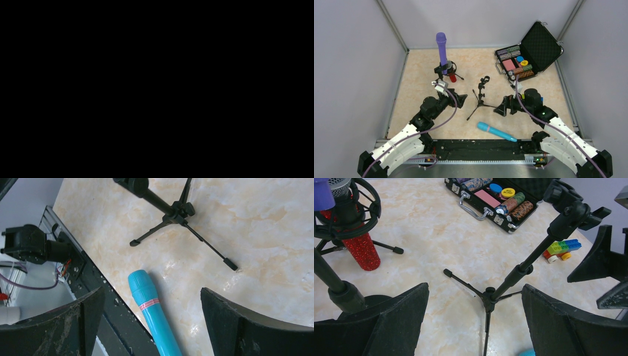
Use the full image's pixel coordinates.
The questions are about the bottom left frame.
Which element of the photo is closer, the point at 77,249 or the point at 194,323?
the point at 194,323

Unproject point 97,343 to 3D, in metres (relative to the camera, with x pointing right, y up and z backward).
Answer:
(-0.148, -0.185, -0.391)

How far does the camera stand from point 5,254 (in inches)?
14.68

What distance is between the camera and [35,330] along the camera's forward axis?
2.43 inches

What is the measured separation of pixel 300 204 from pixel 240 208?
0.068m

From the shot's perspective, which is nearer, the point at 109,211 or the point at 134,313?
the point at 134,313

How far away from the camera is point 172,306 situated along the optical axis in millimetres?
288

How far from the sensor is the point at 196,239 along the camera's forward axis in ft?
0.897

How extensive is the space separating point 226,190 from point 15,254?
478mm

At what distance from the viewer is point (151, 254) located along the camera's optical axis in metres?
0.325

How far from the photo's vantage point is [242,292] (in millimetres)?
226

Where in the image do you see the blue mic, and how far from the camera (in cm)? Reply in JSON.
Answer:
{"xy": [153, 318], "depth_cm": 26.7}

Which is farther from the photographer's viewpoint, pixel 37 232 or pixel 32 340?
pixel 37 232

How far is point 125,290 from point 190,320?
159 millimetres

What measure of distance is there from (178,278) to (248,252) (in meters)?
0.116

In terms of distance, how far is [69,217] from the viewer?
1.765 ft

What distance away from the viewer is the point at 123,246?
0.375m

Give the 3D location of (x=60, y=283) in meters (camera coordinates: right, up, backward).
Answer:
(-0.320, -0.051, -0.524)
